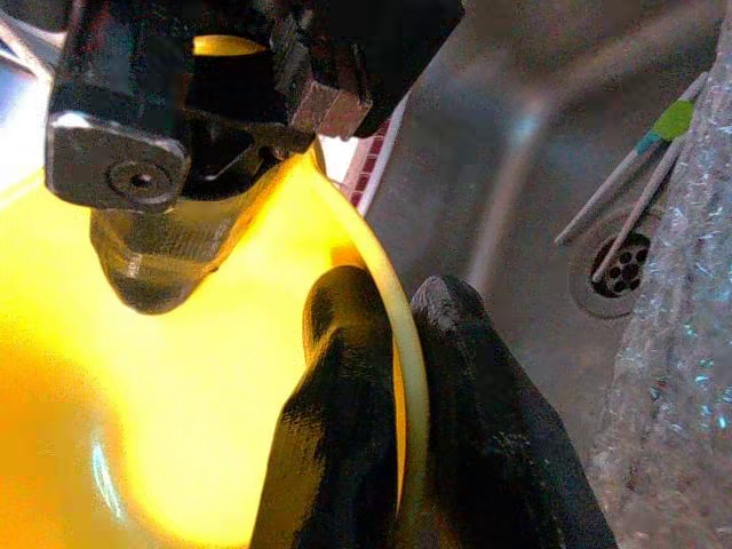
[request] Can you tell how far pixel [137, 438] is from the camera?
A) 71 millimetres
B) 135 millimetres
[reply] B)
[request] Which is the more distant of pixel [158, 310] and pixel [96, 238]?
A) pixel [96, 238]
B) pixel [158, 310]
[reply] B)
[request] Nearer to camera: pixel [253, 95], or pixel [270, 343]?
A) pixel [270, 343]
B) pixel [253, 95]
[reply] B)
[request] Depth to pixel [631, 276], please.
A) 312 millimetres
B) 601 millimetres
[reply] A)
